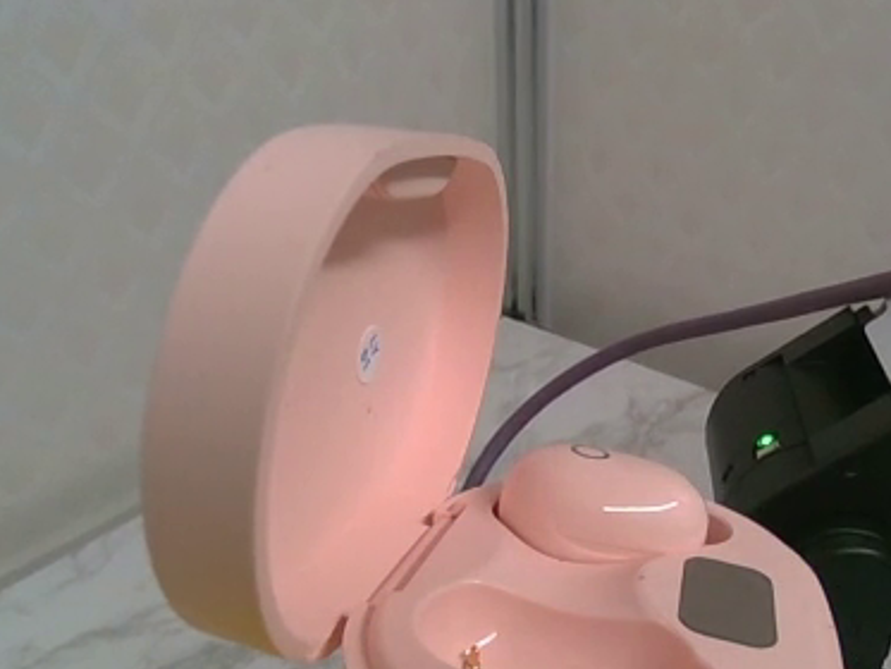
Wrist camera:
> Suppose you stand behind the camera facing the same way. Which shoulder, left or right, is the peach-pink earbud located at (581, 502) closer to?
Right.
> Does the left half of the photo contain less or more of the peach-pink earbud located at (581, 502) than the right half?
Less.
